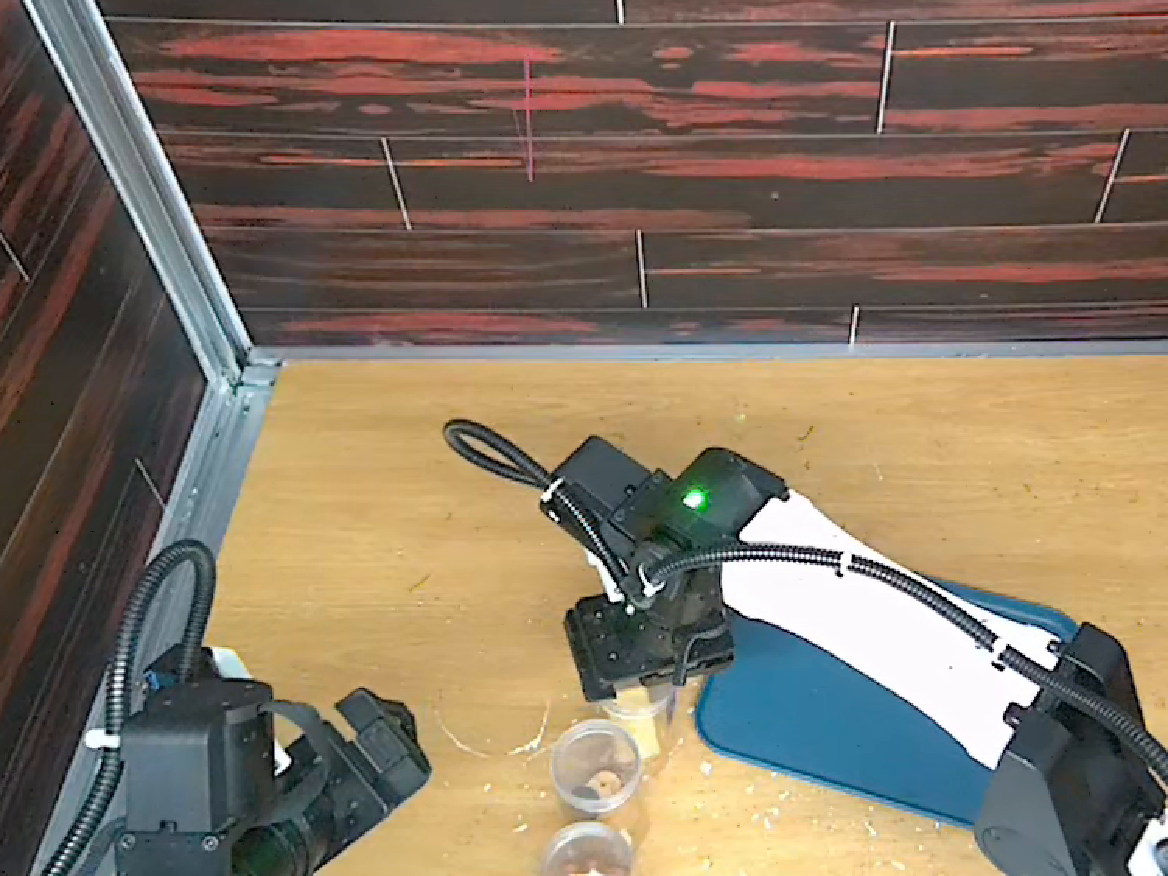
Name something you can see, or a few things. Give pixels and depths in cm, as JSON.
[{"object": "near clear jar", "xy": [590, 872], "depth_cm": 79.1}]
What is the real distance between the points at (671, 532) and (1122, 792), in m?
0.279
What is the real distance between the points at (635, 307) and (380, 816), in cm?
68.5
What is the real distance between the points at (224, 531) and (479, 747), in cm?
34.8
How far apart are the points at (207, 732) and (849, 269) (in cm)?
81.5
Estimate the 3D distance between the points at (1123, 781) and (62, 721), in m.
0.854
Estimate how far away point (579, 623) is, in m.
0.784
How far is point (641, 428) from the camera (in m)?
1.170
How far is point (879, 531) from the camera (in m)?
1.076
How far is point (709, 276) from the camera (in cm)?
116.2
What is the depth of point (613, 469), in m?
0.715
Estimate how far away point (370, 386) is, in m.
1.213
